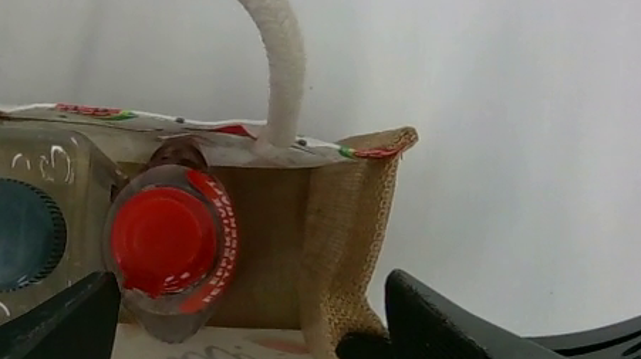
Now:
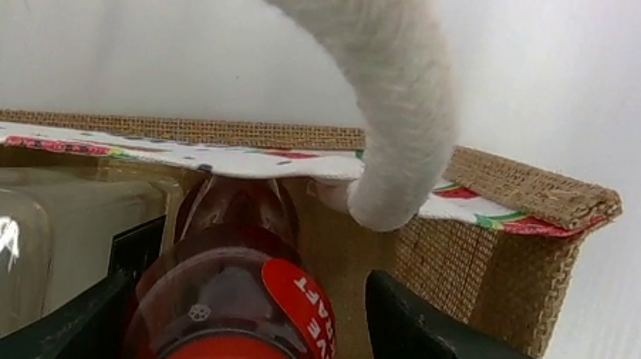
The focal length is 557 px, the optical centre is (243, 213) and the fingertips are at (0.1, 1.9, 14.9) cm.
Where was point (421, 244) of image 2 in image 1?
[322, 203]
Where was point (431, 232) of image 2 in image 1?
[326, 187]
